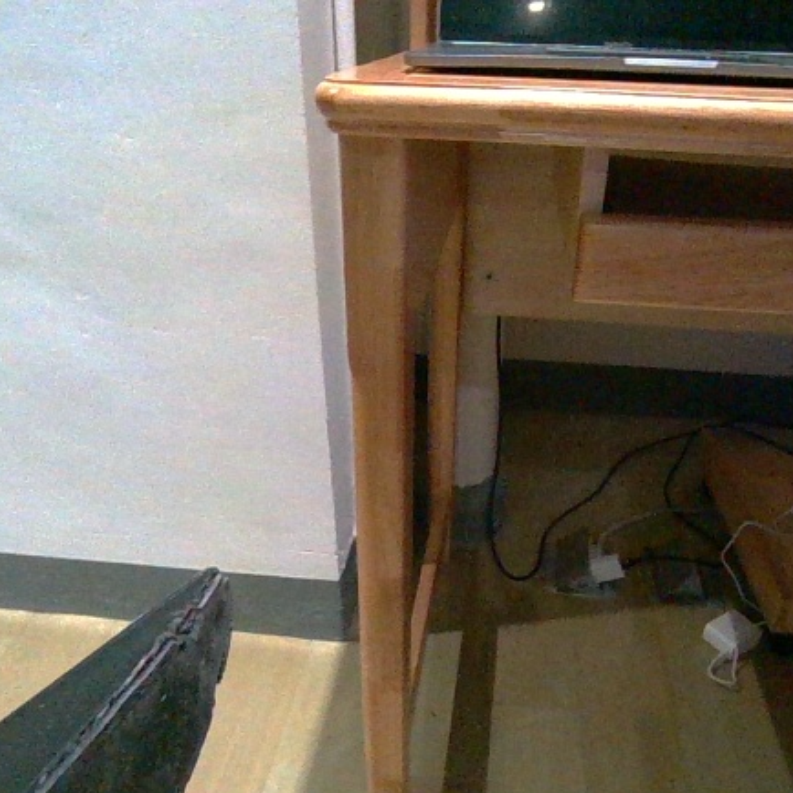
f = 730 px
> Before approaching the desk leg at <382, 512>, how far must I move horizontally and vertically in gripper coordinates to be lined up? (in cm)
6.0 centimeters left and 23.6 centimeters down
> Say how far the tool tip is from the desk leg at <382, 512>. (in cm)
43.4 centimeters
